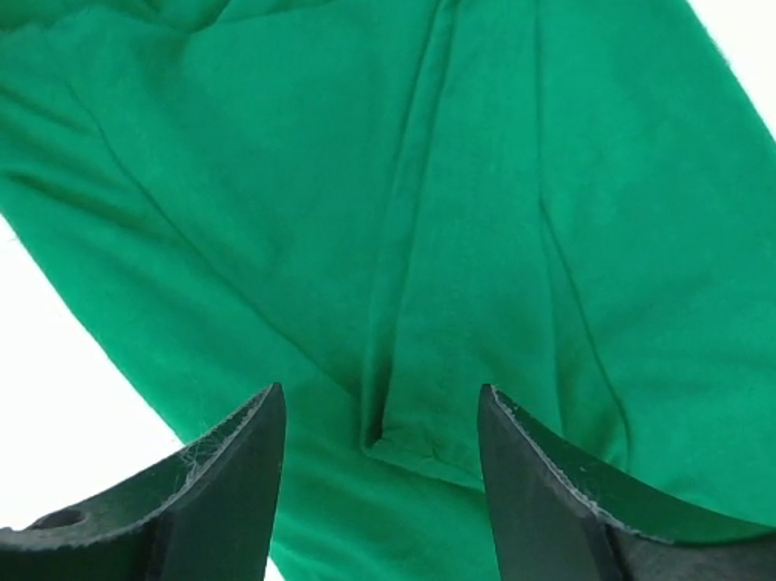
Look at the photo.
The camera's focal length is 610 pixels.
For the fingertips to be even with the green cloth at 384,184, the arm must advance 0.07 meters.
